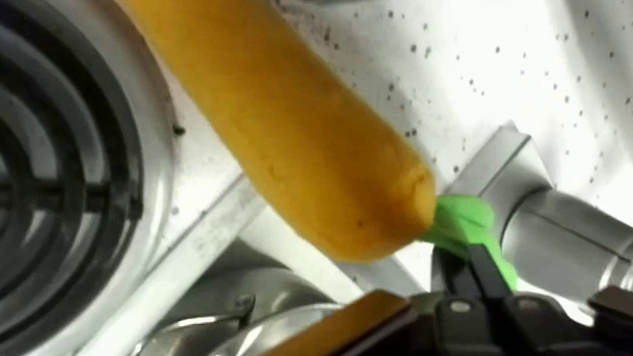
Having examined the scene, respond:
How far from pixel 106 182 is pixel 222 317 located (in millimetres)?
89

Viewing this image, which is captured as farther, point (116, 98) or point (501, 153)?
point (501, 153)

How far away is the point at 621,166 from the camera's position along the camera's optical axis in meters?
0.329

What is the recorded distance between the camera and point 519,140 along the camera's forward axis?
0.255 m

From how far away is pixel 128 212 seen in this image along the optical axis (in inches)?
6.90

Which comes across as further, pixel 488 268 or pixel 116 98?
pixel 116 98

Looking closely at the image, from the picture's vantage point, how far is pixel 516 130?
0.269m

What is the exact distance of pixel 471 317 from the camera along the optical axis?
115 mm

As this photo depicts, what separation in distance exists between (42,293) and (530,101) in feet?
0.712

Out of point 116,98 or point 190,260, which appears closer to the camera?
point 116,98

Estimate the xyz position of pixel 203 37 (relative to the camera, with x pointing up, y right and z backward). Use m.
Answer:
(0.035, -0.028, -0.148)

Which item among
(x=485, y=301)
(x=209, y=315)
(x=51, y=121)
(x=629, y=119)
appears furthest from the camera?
(x=629, y=119)

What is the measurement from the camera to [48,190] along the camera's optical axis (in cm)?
16.4

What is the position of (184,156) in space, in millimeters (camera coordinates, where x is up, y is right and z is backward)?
(7, -42, -189)

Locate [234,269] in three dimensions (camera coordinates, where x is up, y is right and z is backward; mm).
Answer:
(-37, -32, -229)

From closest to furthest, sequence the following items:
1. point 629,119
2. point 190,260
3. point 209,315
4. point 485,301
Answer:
1. point 485,301
2. point 190,260
3. point 209,315
4. point 629,119

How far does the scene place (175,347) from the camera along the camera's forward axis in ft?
0.748

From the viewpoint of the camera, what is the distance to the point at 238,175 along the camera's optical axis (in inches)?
7.90

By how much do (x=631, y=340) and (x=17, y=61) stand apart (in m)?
0.155

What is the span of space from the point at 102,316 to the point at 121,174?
47 millimetres

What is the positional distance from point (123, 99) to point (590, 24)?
224 millimetres

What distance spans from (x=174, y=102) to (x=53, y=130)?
0.037 metres

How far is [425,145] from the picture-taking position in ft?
0.790
